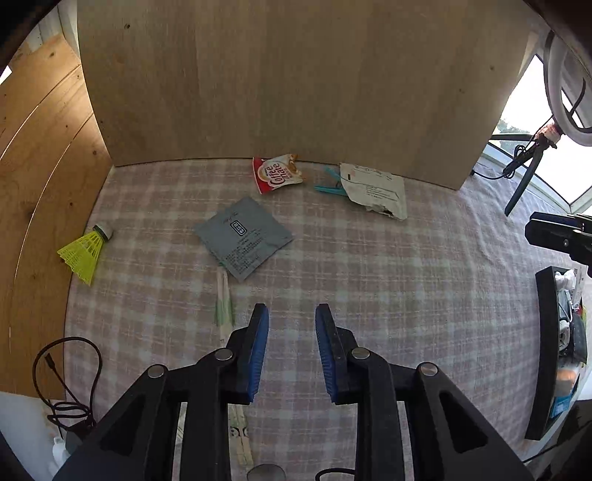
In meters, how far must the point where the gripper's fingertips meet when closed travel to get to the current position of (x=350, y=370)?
0.064

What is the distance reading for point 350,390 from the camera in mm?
62

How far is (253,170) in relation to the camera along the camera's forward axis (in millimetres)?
248

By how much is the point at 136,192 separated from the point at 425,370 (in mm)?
308

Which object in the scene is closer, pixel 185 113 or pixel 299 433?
pixel 299 433

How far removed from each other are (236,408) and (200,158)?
10.54 inches

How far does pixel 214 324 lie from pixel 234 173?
16.3 centimetres

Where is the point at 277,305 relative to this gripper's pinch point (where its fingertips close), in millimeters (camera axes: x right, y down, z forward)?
(-14, 16, 64)

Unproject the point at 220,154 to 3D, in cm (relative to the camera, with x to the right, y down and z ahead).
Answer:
(-9.3, -11.7, 26.3)

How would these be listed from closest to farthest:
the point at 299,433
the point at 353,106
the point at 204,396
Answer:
the point at 204,396
the point at 299,433
the point at 353,106

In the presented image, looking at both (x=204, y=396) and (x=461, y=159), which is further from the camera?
(x=461, y=159)

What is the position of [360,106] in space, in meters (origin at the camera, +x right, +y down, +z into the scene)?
(0.070, -0.149, 0.200)

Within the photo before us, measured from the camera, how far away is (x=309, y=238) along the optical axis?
22.0 centimetres

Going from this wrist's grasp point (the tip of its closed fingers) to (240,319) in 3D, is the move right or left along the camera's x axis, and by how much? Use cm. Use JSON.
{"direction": "left", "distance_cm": 4.5}

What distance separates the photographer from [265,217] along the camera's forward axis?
22.3cm

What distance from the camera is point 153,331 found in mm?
171

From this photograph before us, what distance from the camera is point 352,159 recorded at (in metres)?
0.260

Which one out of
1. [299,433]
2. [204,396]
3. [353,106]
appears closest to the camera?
[204,396]

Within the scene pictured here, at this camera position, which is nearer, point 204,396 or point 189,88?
point 204,396

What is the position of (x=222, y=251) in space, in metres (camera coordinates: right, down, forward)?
(-0.066, 0.004, 0.204)

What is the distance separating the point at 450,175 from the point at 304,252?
238mm

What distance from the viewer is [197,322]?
0.178 metres

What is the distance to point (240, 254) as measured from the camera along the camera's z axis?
0.672ft

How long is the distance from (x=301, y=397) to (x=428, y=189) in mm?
290

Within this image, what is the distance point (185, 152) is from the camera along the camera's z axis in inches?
10.03

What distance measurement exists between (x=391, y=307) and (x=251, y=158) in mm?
226

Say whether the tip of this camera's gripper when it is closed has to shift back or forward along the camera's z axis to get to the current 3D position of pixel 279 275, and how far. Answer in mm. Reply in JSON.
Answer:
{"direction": "forward", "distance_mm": 73}
